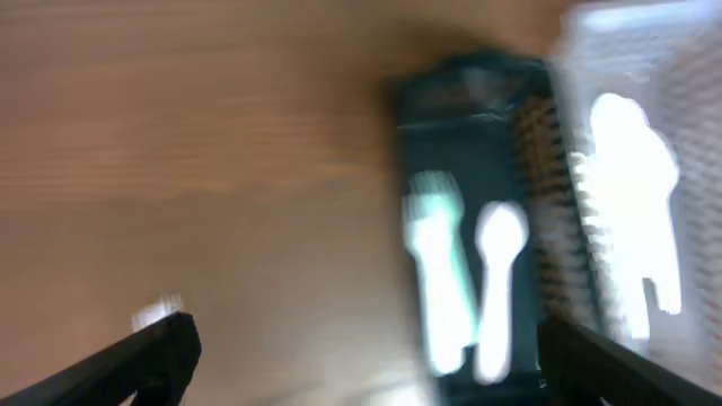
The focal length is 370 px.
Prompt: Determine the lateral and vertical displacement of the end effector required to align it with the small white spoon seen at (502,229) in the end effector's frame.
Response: Go 130 mm to the right and 99 mm down.

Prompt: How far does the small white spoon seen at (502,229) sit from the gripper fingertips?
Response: I'd put it at 279 mm.

